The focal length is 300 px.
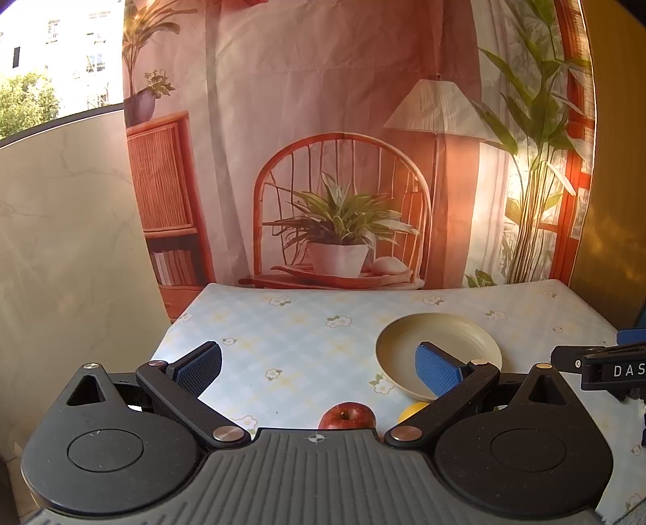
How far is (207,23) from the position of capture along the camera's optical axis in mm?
465

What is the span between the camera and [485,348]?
407 millimetres

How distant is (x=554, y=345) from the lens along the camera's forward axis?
40.0 cm

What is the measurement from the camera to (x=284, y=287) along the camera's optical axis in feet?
2.510

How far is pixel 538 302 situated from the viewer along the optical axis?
1.727 ft

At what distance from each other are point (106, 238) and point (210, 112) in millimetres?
550

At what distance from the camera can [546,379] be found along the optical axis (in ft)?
0.239

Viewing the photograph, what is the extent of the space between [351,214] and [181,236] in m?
0.426

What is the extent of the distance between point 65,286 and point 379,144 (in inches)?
38.13

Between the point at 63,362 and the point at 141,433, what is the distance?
1072 millimetres

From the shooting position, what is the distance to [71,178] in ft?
2.087

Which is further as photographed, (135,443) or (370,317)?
(370,317)

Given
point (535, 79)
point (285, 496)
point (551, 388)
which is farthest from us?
point (535, 79)

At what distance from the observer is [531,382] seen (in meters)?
0.072

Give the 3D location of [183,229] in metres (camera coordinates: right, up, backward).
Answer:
(-0.334, 0.109, -0.701)

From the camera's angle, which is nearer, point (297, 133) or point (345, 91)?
point (345, 91)

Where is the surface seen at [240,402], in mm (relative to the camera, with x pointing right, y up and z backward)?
(-103, -175, -371)

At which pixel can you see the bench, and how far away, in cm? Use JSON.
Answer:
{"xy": [283, 323], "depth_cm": 53.2}
